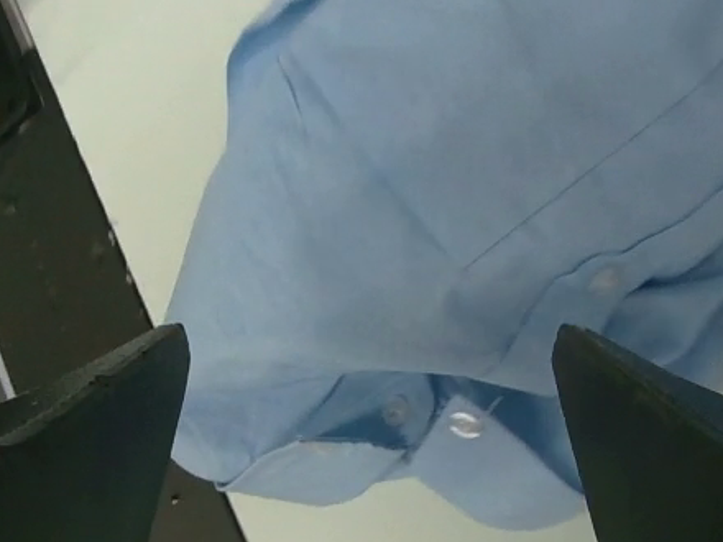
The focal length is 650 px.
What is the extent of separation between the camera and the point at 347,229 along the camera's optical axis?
0.20m

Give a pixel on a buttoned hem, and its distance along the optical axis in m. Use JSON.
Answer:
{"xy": [459, 416], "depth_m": 0.226}

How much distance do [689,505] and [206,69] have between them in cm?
34.0

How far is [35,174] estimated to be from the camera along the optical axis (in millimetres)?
420

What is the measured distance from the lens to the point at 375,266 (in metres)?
0.20

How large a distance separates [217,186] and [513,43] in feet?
0.37

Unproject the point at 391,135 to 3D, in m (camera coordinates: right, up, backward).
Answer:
(0.009, 0.042, -0.197)

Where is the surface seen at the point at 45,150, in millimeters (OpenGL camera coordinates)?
(-205, 78, -417)

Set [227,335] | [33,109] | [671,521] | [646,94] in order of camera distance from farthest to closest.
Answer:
[33,109] → [227,335] → [646,94] → [671,521]

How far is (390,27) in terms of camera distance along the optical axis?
198 millimetres

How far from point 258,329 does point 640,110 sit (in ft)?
0.46

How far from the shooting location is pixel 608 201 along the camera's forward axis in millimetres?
193

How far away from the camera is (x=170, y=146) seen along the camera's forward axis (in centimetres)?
37.4

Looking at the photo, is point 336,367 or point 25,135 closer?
point 336,367

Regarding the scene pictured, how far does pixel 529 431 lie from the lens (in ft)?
0.73

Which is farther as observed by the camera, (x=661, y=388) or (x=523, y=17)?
(x=523, y=17)

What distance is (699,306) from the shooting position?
21.5 centimetres

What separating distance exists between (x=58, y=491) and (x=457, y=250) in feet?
0.44
